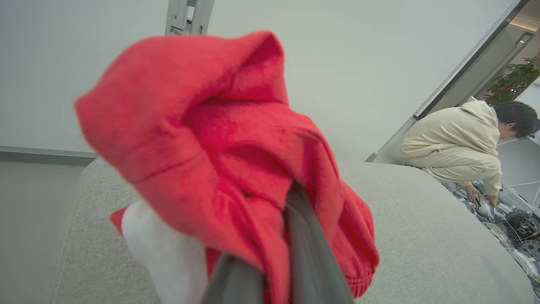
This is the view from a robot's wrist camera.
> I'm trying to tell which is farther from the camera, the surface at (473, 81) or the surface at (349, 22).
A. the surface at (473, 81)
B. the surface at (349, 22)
A
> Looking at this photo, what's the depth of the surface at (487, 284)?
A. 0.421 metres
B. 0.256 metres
A
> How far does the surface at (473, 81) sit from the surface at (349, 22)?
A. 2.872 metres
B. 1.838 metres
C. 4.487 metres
A
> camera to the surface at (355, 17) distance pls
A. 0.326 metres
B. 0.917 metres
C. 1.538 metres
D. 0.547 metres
D
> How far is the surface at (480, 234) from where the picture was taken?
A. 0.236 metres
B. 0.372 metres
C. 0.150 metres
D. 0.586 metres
D
